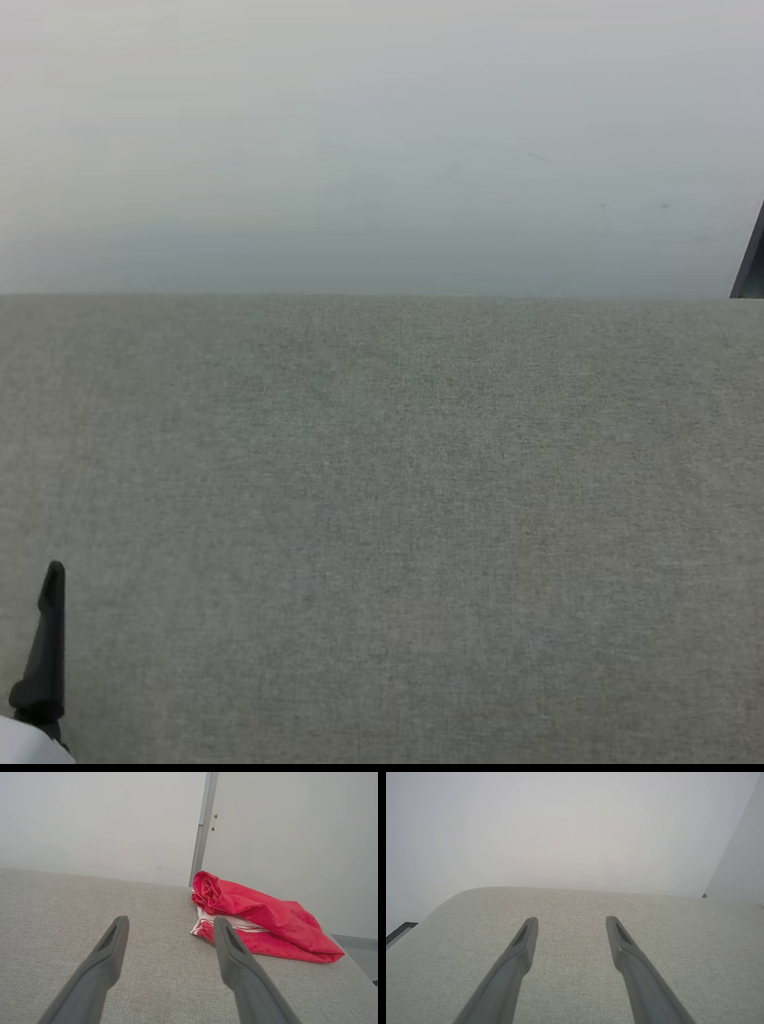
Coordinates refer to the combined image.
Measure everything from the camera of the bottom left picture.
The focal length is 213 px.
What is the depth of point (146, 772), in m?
0.505
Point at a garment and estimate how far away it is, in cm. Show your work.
Position in the image: (264, 921)
Edges: (192, 901), (342, 951)
Apparent span = √((342 - 192)² + (951 - 901)²) = 158 px
Physical span ≈ 23.1 cm
Distance = focal length · physical span / apparent span = 213 · 23.1 / 158 = 31.1 cm
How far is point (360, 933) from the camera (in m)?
0.823
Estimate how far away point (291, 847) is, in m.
0.711
